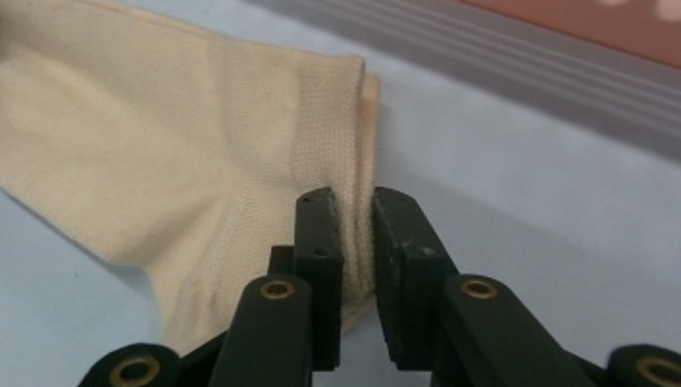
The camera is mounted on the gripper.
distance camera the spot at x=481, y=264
roughly 12.0 cm

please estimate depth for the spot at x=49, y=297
roughly 13.4 cm

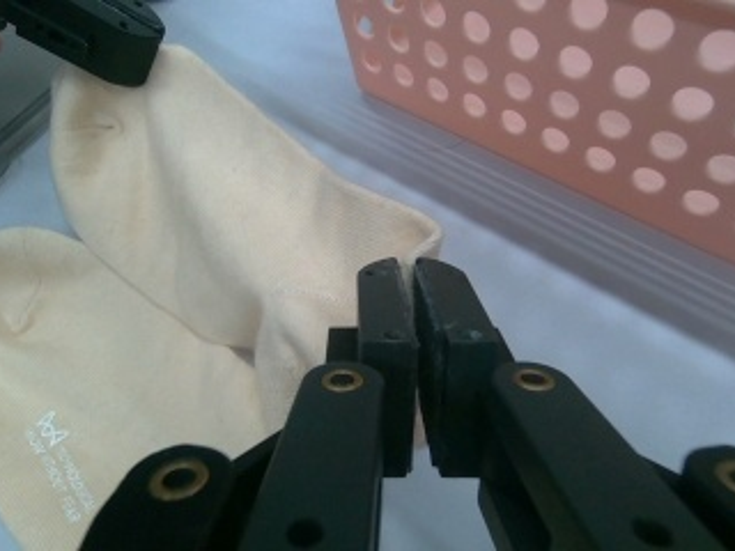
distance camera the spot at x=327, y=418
roughly 6.4 cm

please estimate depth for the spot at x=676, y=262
roughly 15.9 cm

